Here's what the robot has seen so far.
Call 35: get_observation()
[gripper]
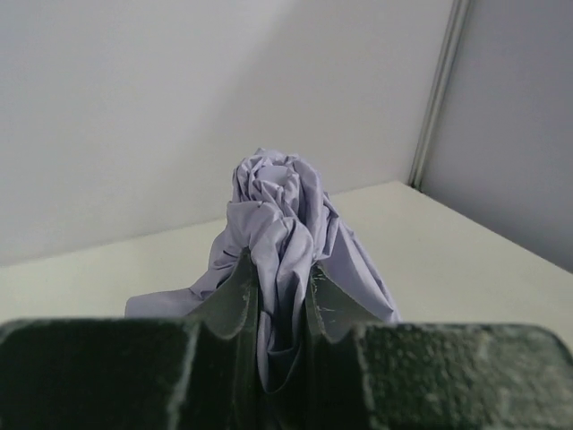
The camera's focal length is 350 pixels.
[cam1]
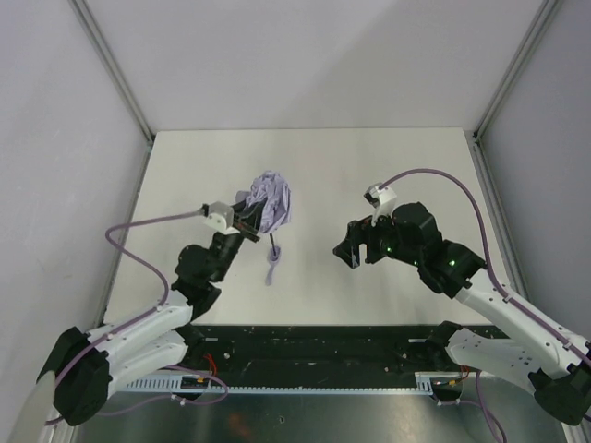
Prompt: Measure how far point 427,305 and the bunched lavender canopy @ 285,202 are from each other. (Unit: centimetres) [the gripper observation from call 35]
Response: Point 427,305 and the bunched lavender canopy @ 285,202 are 46.1 cm apart.

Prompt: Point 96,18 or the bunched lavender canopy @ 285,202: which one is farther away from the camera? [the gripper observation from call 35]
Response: Comparing the bunched lavender canopy @ 285,202 and point 96,18, the more distant object is point 96,18.

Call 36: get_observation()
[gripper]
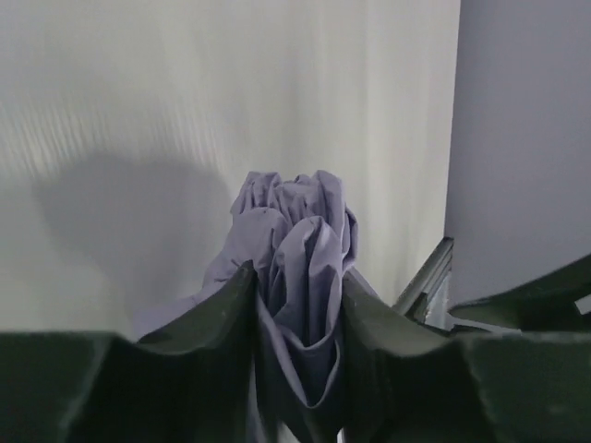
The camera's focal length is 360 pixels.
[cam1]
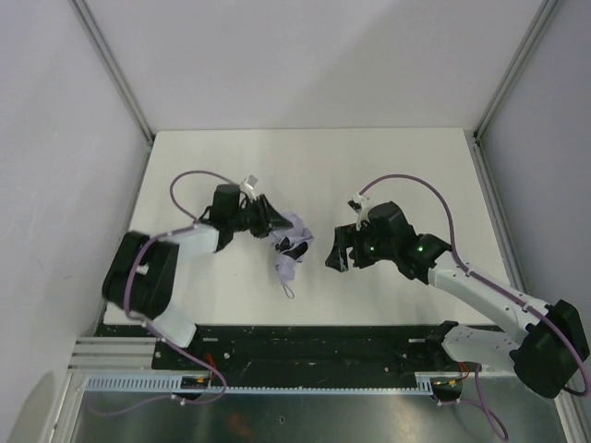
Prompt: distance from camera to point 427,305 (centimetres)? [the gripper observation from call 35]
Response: The depth at point 427,305 is 52.1 cm.

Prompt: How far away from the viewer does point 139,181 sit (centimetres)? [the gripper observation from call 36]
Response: Point 139,181 has a depth from the camera of 17.3 cm.

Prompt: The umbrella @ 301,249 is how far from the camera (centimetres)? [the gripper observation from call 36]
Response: The umbrella @ 301,249 is at a depth of 11.8 cm.

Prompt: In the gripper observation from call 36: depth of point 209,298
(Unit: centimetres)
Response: Point 209,298 is at a depth of 10.1 cm.

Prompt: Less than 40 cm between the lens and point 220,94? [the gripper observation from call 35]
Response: No

